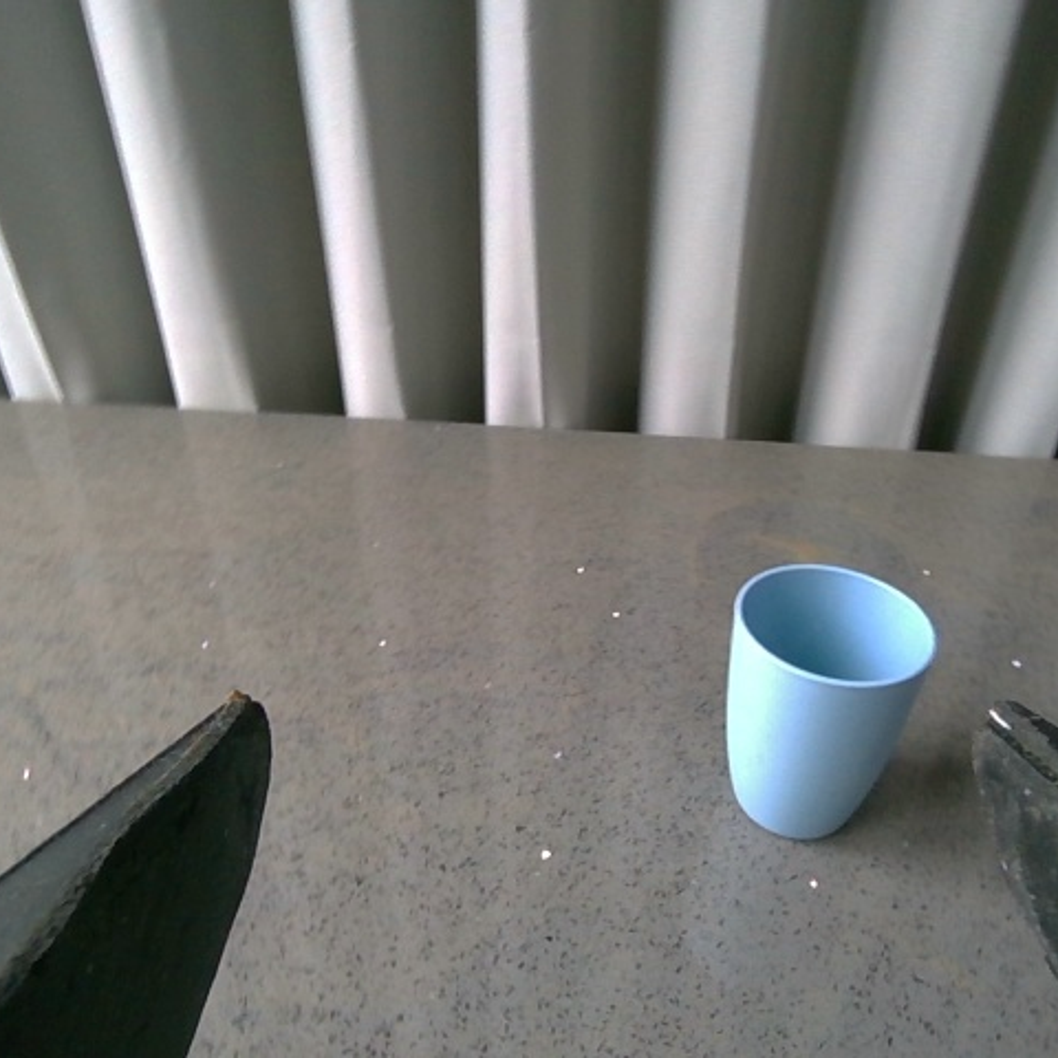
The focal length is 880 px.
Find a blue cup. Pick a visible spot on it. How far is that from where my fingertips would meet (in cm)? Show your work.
Where the fingertips would meet: pixel (611, 726), depth ≈ 10.2 cm
Blue cup: pixel (832, 644), depth ≈ 39.1 cm
Ahead = object depth − fingertip depth = 39.1 − 10.2 = 28.9 cm
Right of the fingertips ≈ 12.4 cm
Down from the fingertips ≈ 2.5 cm
Straight-line distance = √(ahead² + right² + down²) = √(28.9² + 12.4² + 2.5²) = 31.5 cm
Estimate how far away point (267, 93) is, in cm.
63.8
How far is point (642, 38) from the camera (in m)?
0.587
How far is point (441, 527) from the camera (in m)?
0.606
